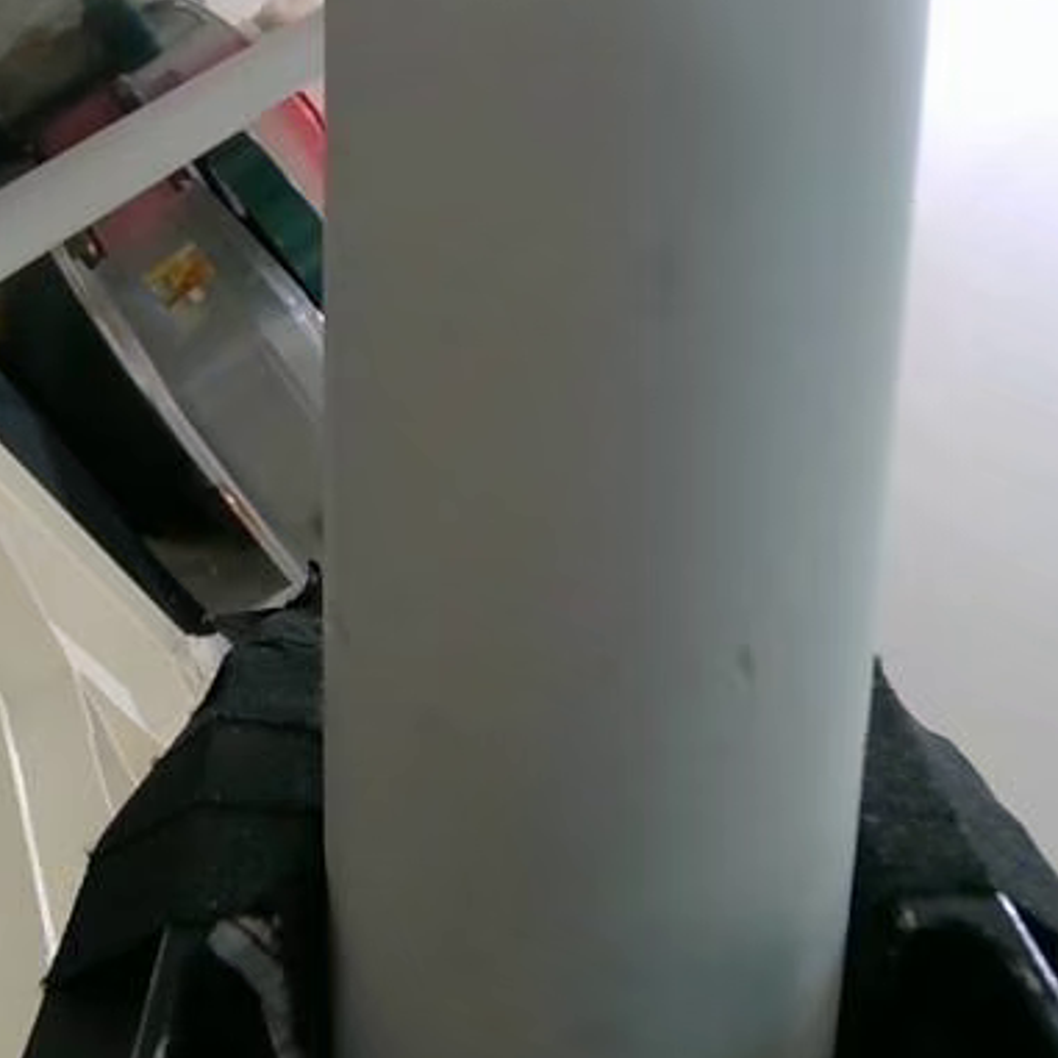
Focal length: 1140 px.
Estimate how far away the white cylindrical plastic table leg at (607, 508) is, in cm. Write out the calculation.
True size ≈ 2.9 cm
Edges: (331, 508), (881, 508)
Apparent size = 881 − 331 = 550 px
Distance from the camera = focal length × true size / apparent size = 1140 × 2.9 / 550 = 6.0 cm
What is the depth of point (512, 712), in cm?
5.5
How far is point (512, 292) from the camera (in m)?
0.055
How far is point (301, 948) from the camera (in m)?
0.060
